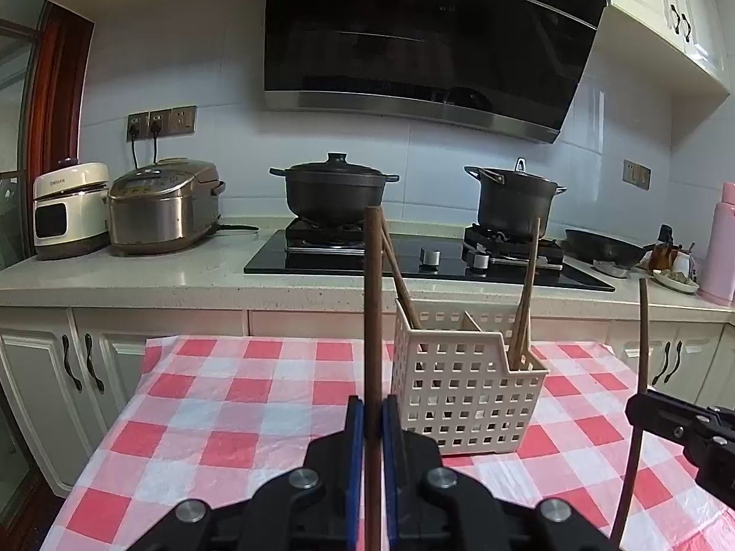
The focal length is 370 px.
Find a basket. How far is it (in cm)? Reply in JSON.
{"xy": [455, 386], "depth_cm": 32.4}
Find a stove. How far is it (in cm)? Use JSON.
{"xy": [300, 249], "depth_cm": 74.5}
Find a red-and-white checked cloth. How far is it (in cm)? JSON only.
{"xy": [221, 415], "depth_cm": 39.4}
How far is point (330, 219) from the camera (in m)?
0.763
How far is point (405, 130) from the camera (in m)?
1.020
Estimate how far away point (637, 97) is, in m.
1.005
